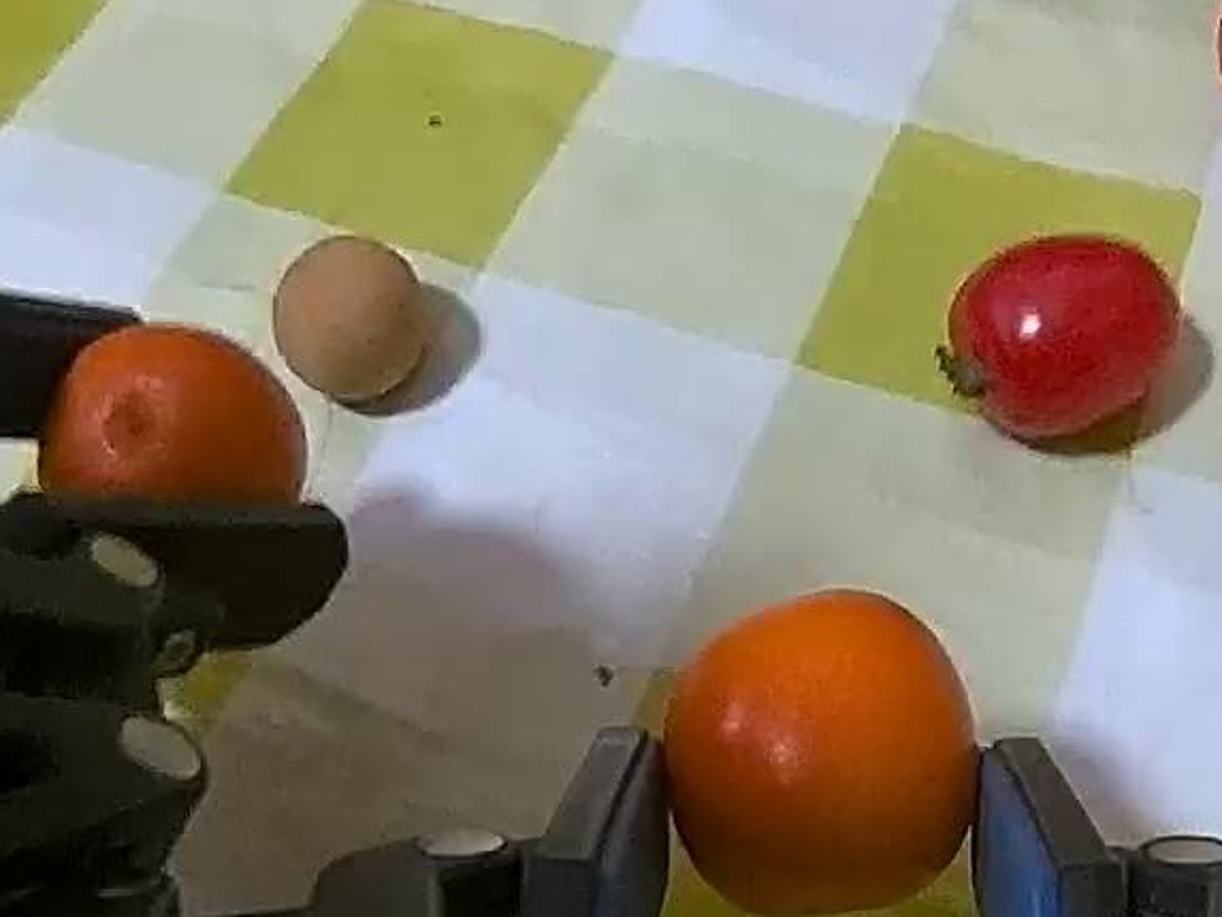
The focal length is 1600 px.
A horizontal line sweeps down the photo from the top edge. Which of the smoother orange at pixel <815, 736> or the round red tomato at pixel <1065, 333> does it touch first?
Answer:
the round red tomato
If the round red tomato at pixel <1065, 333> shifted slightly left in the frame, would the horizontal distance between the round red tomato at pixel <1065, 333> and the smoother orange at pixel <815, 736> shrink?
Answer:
yes
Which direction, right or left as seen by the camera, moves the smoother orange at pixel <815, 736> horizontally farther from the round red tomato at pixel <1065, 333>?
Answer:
left
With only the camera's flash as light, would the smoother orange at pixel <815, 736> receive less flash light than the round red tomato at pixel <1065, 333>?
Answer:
no
